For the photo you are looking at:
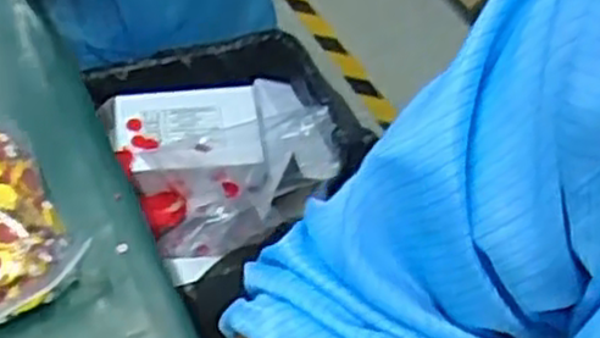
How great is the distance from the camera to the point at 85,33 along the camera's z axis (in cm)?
101.5

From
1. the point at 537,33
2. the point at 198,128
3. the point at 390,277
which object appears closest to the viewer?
the point at 537,33

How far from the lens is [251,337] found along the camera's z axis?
1.197 feet

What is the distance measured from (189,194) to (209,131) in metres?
0.074

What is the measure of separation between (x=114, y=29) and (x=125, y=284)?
571 mm

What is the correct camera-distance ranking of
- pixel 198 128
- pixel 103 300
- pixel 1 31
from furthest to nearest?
1. pixel 198 128
2. pixel 1 31
3. pixel 103 300

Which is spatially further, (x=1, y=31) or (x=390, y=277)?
(x=1, y=31)

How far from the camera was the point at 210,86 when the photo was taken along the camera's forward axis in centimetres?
87.5

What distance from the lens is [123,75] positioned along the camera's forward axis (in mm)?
890

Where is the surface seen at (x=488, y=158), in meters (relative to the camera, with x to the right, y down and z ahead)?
(0.070, -0.004, 0.334)

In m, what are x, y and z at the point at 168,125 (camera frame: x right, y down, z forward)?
(-0.126, -0.042, 0.840)

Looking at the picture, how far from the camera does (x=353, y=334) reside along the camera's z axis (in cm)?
35.8

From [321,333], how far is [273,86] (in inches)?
22.39

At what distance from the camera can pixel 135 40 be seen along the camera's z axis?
1.032 metres

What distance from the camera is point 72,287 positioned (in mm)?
502

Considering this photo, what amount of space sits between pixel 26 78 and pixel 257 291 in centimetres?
33.5

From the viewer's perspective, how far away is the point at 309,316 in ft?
1.199

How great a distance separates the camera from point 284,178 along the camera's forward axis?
79.5 centimetres

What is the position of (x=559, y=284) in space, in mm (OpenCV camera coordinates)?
(95, 43, 327)

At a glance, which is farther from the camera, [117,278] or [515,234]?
[117,278]

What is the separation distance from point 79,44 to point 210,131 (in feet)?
0.833

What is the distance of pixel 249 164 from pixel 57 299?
34.7 cm

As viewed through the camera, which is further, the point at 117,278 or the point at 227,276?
the point at 227,276
